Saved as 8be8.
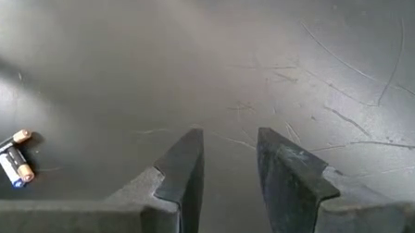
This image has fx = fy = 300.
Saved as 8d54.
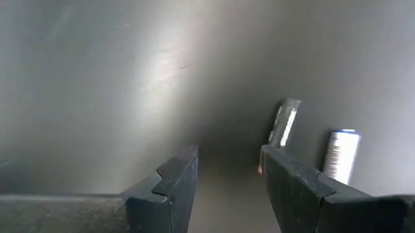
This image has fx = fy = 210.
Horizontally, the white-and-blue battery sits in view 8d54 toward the right.
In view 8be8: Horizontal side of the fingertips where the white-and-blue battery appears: left
